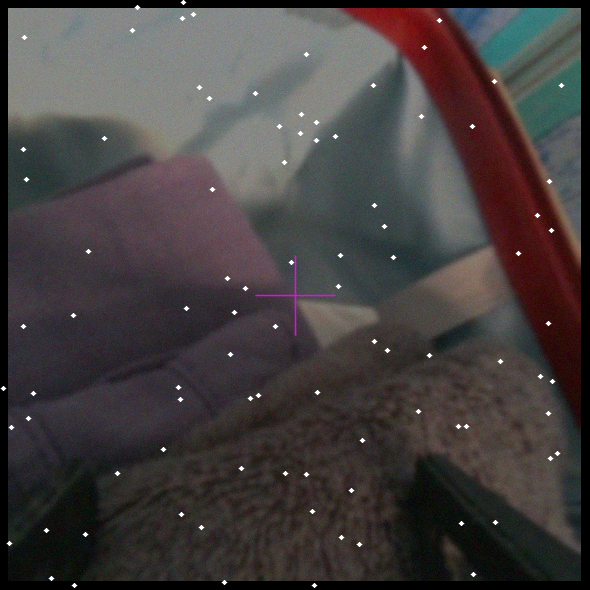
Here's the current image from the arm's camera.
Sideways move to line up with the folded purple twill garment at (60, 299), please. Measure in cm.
Left by 4.8 centimetres
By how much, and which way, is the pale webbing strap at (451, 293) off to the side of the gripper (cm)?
Right by 8.1 centimetres
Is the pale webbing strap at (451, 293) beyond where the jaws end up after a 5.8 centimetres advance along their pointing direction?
Yes
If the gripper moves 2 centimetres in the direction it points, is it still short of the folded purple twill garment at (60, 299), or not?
Yes
